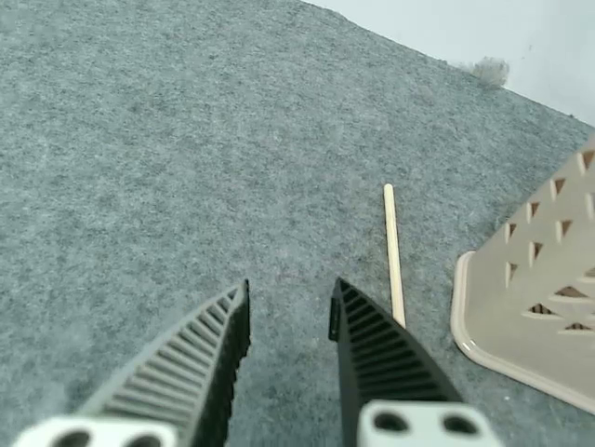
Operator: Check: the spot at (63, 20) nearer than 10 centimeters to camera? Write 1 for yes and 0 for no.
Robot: 0
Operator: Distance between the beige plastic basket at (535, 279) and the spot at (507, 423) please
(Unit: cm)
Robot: approximately 7.8 centimeters
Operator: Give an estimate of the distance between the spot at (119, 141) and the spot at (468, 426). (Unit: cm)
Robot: approximately 23.6 centimeters
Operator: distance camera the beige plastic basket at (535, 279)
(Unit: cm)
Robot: approximately 17.4 centimeters
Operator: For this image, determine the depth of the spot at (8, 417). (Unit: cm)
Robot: approximately 16.0 centimeters
